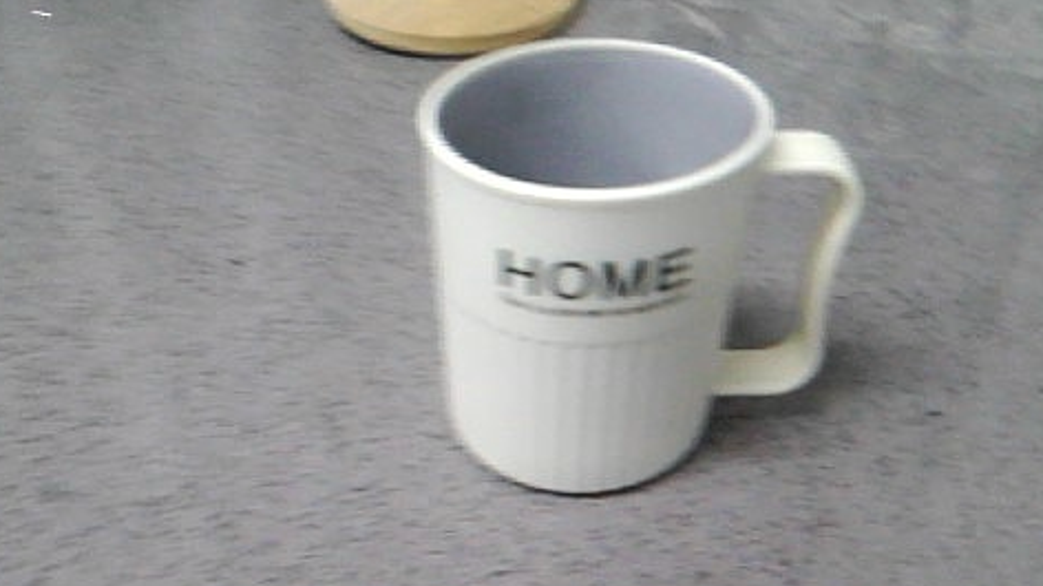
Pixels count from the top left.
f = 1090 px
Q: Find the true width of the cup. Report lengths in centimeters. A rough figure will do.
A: 11 centimetres
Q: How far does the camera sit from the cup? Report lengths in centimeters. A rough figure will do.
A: 24 centimetres
